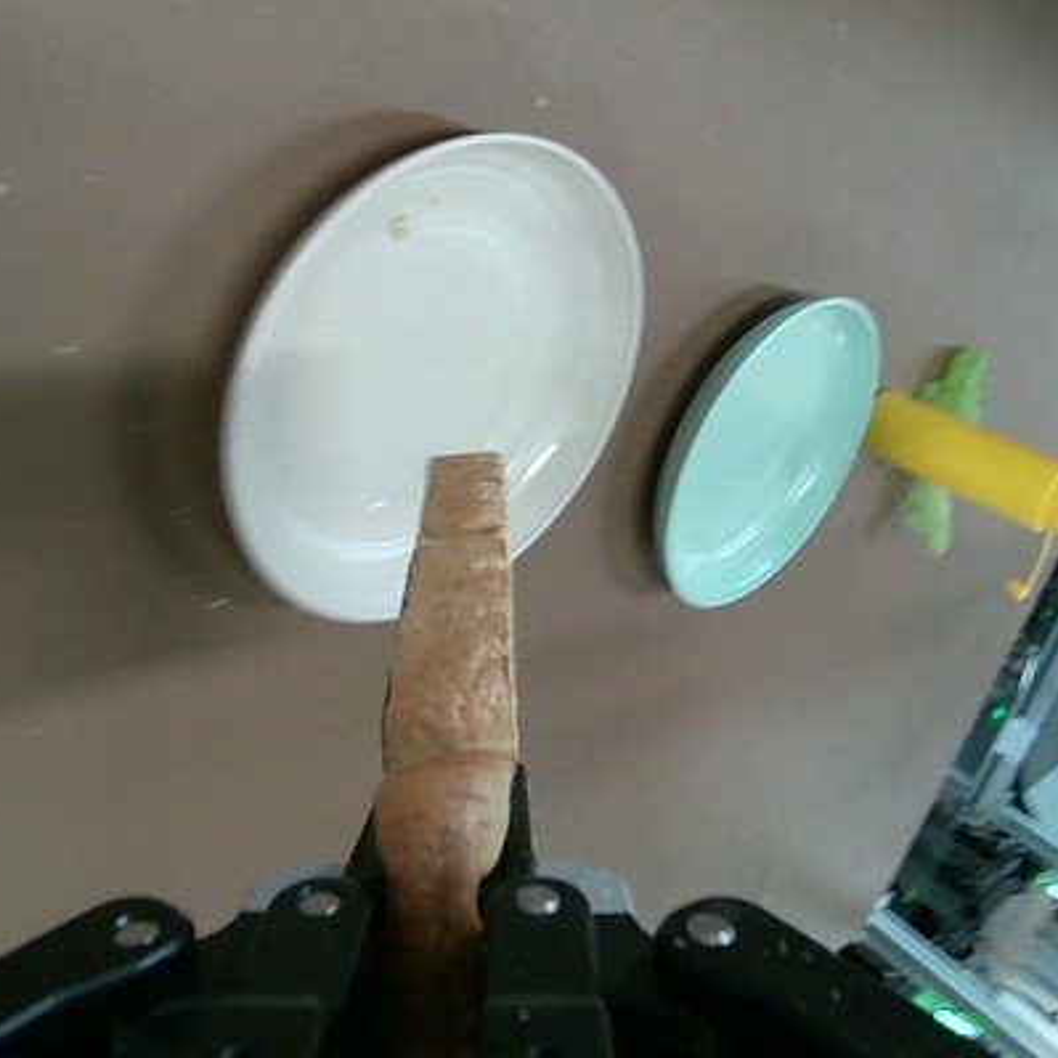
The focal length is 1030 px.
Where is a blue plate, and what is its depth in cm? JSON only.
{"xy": [764, 446], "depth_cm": 63.1}
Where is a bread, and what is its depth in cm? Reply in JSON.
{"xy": [446, 733], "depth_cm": 13.5}
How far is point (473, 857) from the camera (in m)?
0.12
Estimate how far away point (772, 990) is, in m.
0.10
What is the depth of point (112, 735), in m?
0.38
